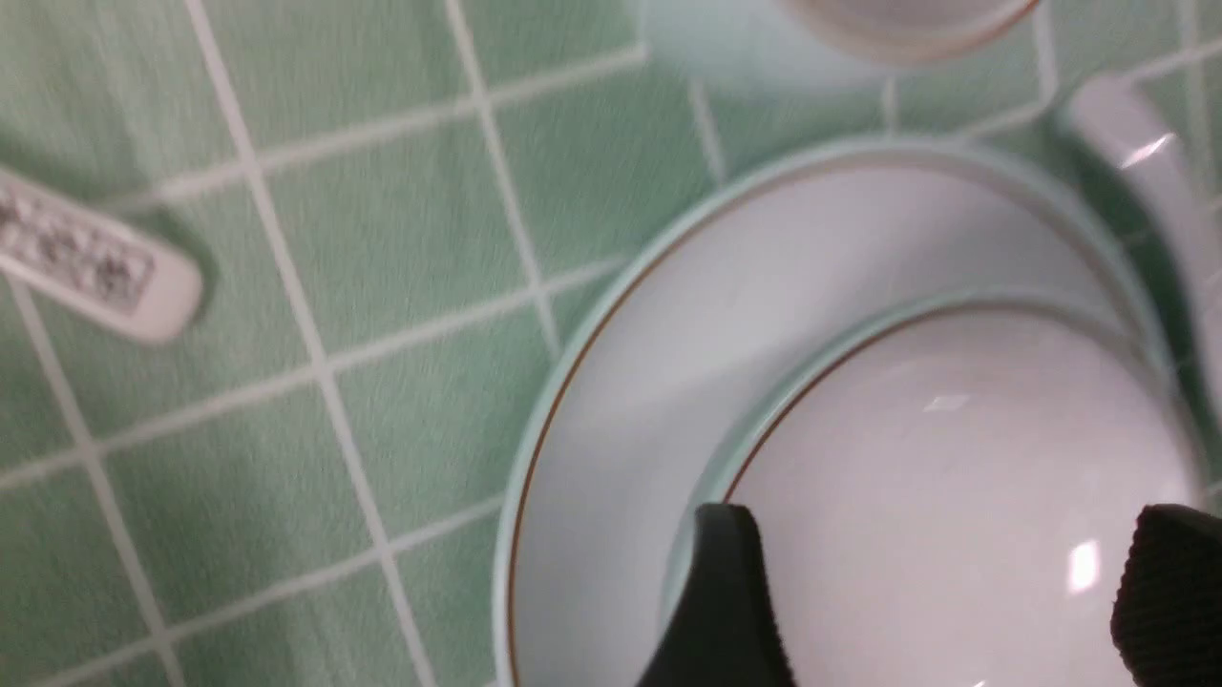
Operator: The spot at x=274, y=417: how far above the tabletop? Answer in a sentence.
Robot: It's 0.000 m up.
